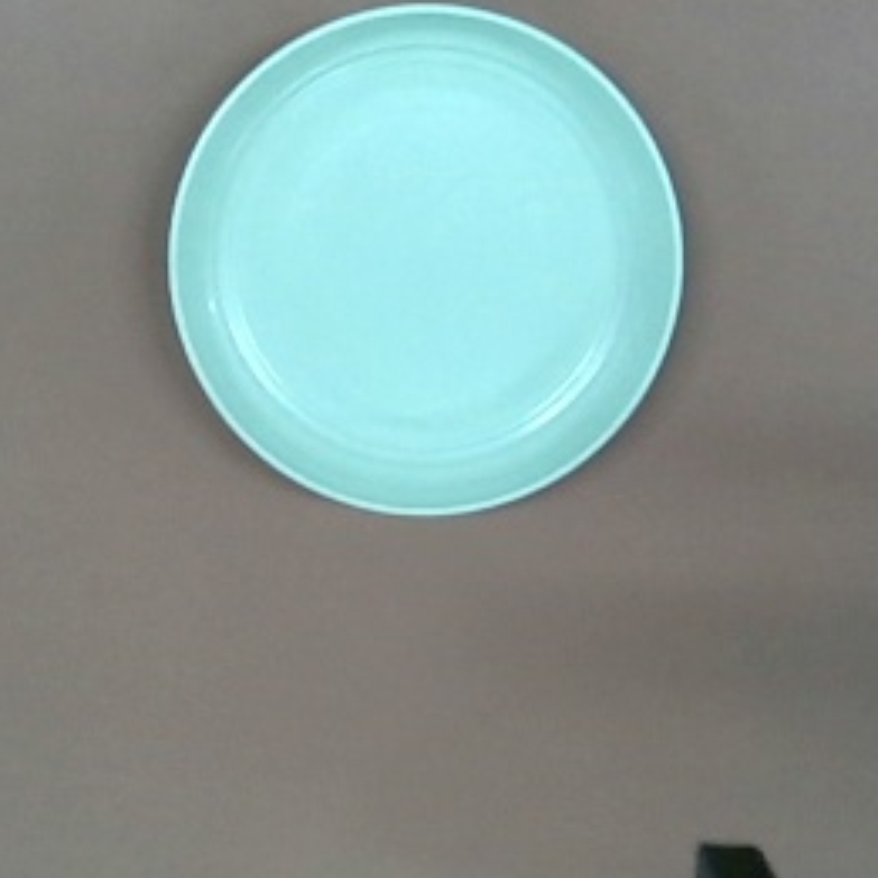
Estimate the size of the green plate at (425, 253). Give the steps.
Actual size ≈ 19.9 cm
Opposite edges: (169, 260), (684, 260)
Size in pixels = 684 - 169 = 515 px
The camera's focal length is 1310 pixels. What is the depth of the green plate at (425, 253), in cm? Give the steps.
Distance from the camera = focal length · actual size / size in pixels = 1310 · 19.9 / 515 = 50.6 cm
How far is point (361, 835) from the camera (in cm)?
58.5
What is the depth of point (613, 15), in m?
0.506
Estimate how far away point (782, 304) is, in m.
0.531
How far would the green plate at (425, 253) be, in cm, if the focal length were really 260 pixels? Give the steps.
Distance from the camera = focal length · actual size / size in pixels = 260 · 19.9 / 515 = 10.0 cm
